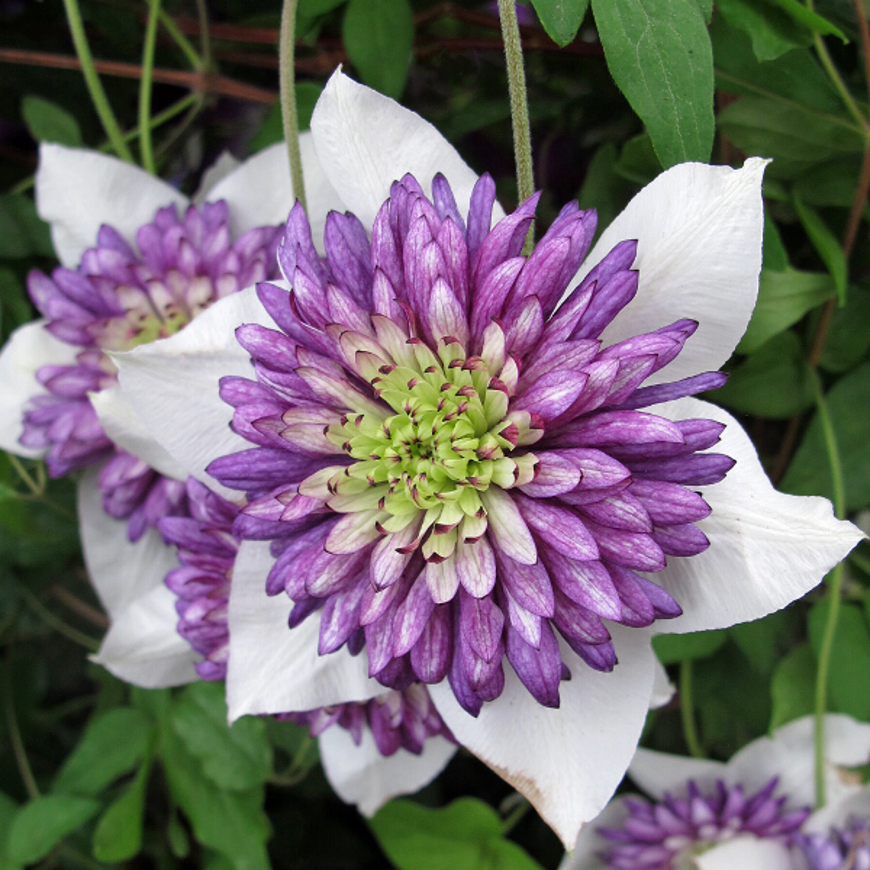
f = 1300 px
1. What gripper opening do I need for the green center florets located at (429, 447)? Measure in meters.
The real width of the green center florets located at (429, 447) is roughly 0.021 m.
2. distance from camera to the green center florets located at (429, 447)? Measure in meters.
The camera is separated from the green center florets located at (429, 447) by 0.150 m.
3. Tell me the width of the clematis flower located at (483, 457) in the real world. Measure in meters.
For the clematis flower located at (483, 457), the width is 0.078 m.
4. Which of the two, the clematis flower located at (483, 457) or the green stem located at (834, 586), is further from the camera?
Between the clematis flower located at (483, 457) and the green stem located at (834, 586), the object deeper in the scene is the green stem.
